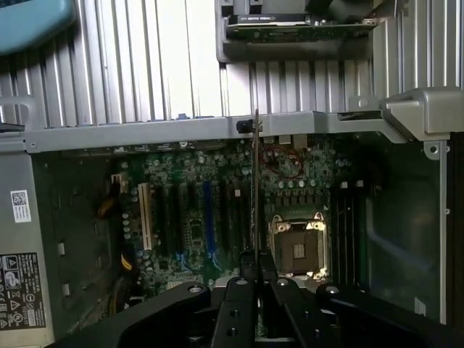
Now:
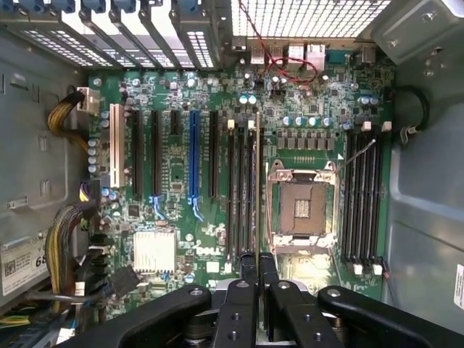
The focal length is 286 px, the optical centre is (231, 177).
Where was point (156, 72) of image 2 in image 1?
[172, 153]
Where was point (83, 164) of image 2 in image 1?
[118, 231]
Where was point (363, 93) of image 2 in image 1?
[340, 156]
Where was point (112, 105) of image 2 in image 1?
[139, 185]
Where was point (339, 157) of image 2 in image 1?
[325, 208]
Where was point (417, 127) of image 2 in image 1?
[381, 186]
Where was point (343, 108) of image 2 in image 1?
[325, 169]
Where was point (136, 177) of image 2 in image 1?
[164, 239]
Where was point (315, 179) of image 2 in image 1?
[307, 227]
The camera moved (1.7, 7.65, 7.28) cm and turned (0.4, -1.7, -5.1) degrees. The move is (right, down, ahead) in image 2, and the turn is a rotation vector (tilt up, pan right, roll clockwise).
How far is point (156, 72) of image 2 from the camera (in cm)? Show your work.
Same point in image 1: (172, 153)
Lens distortion: small
Corrected for the turn = (172, 153) rotated by (-0.4, 1.7, 5.1) degrees = (183, 150)
Shift in y = 150 - 72 = 78 px
Pixels from centre = 150 - 177 = -27 px
Depth = (focal length * move down - pixels from centre * move ahead) / shift = (286 * 7.65 - (-27) * 7.28) / 78 = (2187.9 - (-196.56)) / 78 = 2384.46 / 78 = 30.6 cm
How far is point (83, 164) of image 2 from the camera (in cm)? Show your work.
Same point in image 1: (118, 231)
Lens distortion: small
Corrected for the turn = (118, 231) rotated by (-0.4, 1.7, 5.1) degrees = (123, 223)
Shift in y = 223 - 164 = 59 px
Pixels from centre = 223 - 177 = 46 px
Depth = (focal length * move down - pixels from centre * move ahead) / shift = (286 * 7.65 - 46 * 7.28) / 59 = (2187.9 - 334.88) / 59 = 1853.02 / 59 = 31.4 cm
